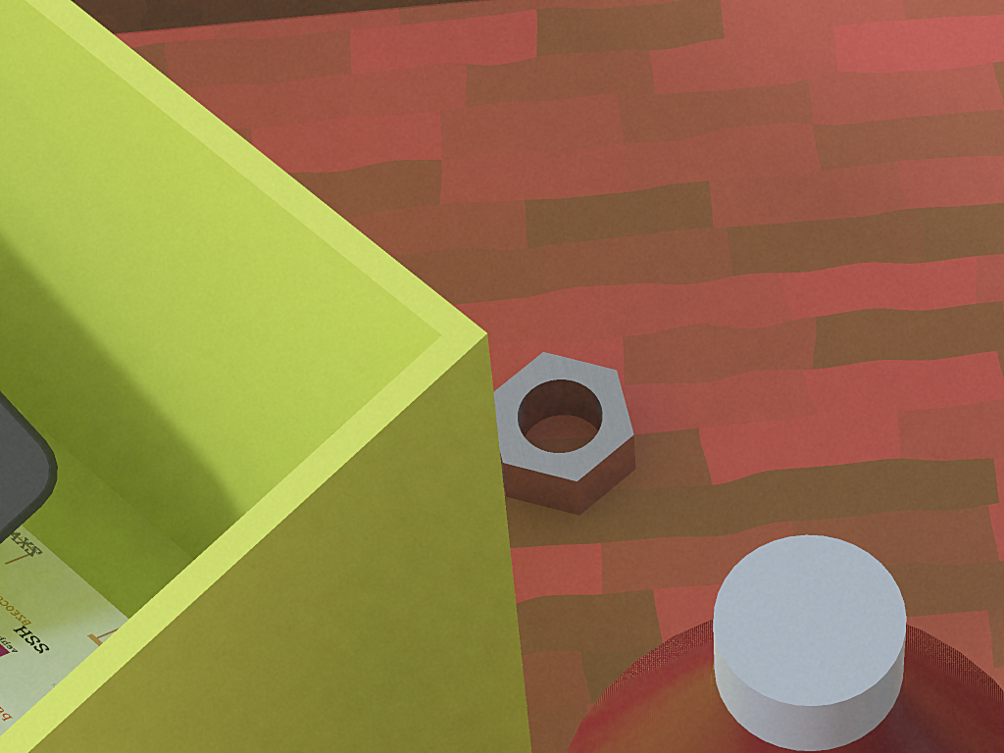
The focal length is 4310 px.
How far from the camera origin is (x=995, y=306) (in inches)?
41.83

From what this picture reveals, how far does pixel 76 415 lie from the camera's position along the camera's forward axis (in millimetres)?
1025

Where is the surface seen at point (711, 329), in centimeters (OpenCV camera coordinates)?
(5.2, -1.1, 106.3)

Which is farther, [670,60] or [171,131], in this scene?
[670,60]

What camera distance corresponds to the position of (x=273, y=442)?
0.928 meters

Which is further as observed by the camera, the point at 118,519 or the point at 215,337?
the point at 118,519

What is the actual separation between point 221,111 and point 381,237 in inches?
2.27

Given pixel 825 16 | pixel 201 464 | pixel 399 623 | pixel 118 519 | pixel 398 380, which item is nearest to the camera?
pixel 398 380

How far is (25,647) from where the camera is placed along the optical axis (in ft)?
3.098

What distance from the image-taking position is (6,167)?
3.067 ft

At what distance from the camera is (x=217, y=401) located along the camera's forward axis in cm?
93.7

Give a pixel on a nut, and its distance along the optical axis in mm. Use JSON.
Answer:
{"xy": [579, 467], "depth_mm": 1026}

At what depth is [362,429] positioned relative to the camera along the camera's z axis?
2.621 feet

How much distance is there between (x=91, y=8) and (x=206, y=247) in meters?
0.692

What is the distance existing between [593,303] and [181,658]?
0.971ft

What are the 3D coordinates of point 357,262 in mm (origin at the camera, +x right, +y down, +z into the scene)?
(-27, -22, 818)

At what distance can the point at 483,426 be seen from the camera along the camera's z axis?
833 millimetres

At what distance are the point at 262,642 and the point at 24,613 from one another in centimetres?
15.0
